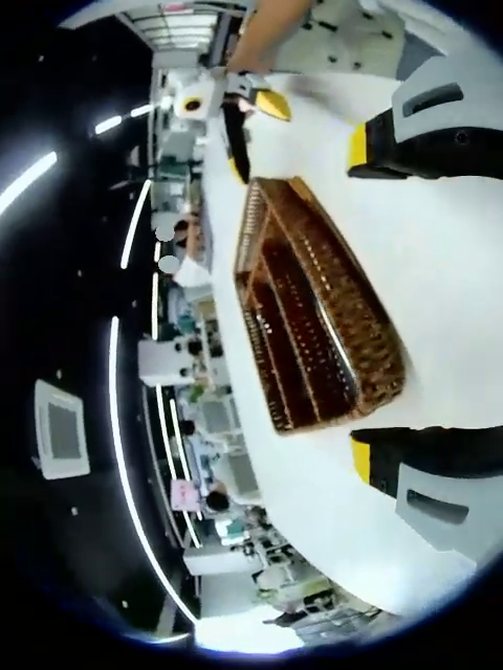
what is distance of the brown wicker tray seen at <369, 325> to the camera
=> 6.7 inches.
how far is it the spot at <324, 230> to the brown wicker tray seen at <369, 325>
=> 4.9 inches.
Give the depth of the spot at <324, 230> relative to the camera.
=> 9.2 inches.
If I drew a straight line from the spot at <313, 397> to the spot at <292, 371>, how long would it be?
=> 3.9 inches.
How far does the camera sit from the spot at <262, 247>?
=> 12.5 inches.
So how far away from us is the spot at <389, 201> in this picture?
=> 5.6 inches.
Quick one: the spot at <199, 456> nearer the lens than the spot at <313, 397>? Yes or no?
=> No.
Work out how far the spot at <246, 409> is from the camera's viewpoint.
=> 31.4 inches.
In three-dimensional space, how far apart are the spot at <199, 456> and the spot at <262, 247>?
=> 188.6 inches.
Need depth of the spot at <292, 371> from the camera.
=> 12.3 inches.
